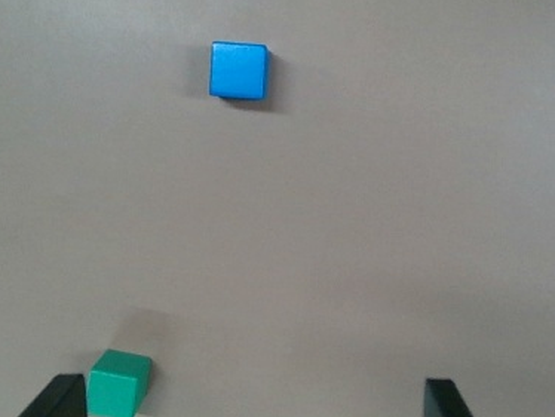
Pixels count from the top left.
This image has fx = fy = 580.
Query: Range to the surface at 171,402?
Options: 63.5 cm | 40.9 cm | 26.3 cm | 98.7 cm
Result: 63.5 cm
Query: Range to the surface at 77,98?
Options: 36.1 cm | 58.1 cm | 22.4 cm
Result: 58.1 cm
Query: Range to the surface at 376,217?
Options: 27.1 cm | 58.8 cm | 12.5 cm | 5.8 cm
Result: 58.8 cm
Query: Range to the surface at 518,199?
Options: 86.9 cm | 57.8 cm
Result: 57.8 cm
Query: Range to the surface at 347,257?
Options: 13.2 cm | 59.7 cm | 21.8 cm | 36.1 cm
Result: 59.7 cm
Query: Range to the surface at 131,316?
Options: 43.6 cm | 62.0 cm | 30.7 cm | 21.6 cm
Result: 62.0 cm
